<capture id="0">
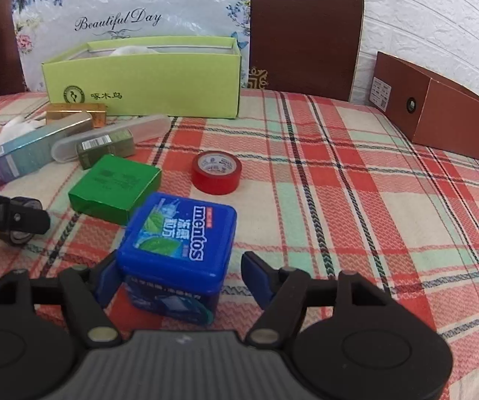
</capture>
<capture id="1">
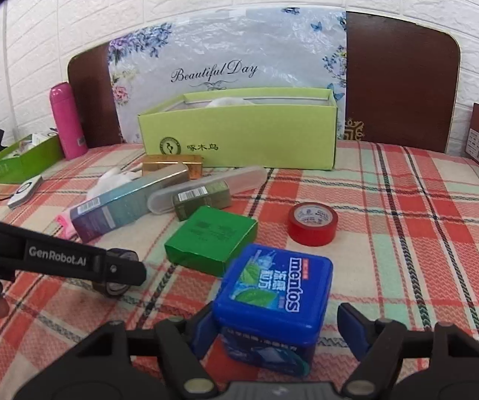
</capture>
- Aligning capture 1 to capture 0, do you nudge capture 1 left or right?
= left
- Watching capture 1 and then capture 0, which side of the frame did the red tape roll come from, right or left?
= right
